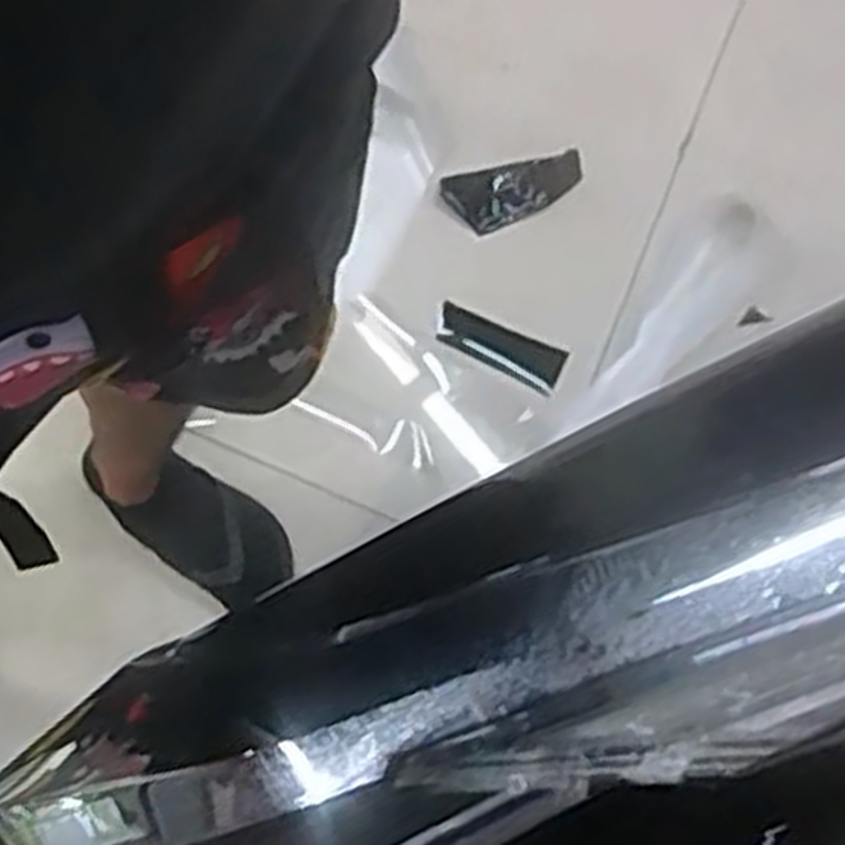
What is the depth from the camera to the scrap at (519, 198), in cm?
147.4
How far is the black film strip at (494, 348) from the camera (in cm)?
145.0
